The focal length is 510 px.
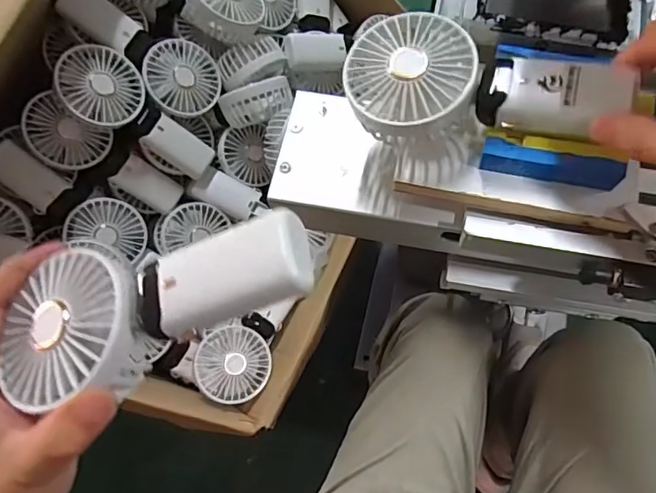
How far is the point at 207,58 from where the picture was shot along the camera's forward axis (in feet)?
2.188

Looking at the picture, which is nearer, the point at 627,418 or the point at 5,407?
the point at 5,407

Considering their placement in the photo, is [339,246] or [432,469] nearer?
[432,469]

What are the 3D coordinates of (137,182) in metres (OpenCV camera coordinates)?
(-0.234, -0.080, 0.667)

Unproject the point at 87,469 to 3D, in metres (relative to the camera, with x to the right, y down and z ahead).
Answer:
(-0.462, 0.436, 1.035)

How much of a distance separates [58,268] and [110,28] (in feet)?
1.372

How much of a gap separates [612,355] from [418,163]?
280 millimetres

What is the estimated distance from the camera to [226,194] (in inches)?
27.19

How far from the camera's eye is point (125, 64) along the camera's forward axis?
0.626m

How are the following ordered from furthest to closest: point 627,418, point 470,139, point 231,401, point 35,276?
point 231,401, point 627,418, point 470,139, point 35,276

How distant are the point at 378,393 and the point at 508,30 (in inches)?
14.56

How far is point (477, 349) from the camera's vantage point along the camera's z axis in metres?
0.529

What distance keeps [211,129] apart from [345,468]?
1.503 feet

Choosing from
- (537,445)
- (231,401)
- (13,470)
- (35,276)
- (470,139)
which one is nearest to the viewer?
(13,470)

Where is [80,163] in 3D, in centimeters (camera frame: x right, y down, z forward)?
(-28.3, -9.5, 62.5)

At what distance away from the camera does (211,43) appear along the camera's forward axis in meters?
0.669

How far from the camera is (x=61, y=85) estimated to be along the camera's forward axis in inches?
23.12

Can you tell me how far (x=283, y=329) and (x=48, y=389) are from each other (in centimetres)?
40.0

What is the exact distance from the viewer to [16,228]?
2.067 feet

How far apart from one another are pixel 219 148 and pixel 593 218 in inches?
19.23

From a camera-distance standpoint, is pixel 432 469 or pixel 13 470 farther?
pixel 432 469

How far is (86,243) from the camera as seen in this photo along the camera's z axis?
590 mm

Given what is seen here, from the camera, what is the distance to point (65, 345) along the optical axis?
0.277m
